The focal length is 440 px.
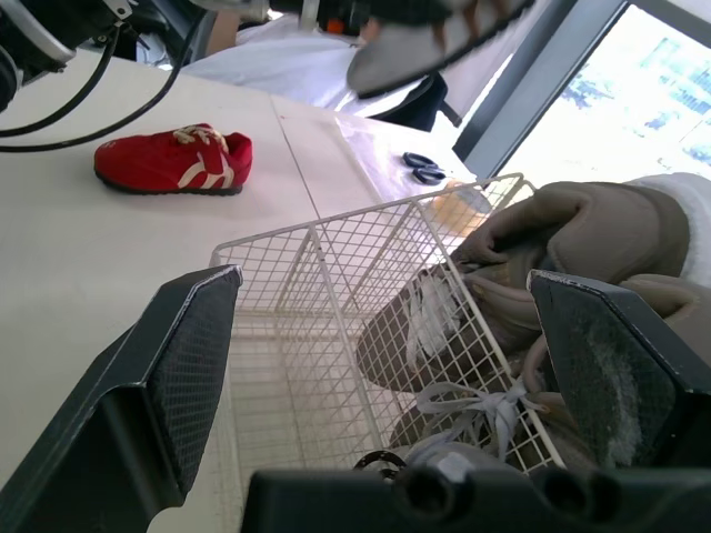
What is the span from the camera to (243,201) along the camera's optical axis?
0.52 m

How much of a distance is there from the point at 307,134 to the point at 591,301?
2.226 ft

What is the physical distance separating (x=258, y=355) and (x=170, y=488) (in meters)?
0.32

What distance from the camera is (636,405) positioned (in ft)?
0.22

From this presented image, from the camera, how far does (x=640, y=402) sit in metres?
0.07

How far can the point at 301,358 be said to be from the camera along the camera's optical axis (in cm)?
39.4

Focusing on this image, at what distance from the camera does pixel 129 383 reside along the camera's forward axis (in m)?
0.06

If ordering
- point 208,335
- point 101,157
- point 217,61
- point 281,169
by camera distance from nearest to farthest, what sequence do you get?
point 208,335, point 101,157, point 281,169, point 217,61

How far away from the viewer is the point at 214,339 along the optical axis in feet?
0.28

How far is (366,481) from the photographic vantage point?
4.5 centimetres

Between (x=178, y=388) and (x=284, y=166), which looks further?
(x=284, y=166)

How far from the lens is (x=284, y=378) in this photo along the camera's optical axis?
37.3 cm

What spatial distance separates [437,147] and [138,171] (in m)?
0.60

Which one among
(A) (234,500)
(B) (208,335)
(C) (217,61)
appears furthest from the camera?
(C) (217,61)

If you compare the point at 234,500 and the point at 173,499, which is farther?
the point at 234,500

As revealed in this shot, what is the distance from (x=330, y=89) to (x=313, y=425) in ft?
2.42

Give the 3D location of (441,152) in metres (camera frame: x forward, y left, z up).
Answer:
(0.862, -0.165, 0.227)

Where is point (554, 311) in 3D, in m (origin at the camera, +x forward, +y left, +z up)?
(0.093, -0.042, -0.010)

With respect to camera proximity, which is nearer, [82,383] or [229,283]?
[82,383]

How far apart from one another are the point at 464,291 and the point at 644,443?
180mm

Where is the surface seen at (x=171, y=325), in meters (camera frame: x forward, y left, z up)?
(0.067, 0.029, -0.009)

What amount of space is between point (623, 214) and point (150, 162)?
41.8cm

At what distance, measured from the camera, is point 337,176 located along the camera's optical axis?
0.65 meters
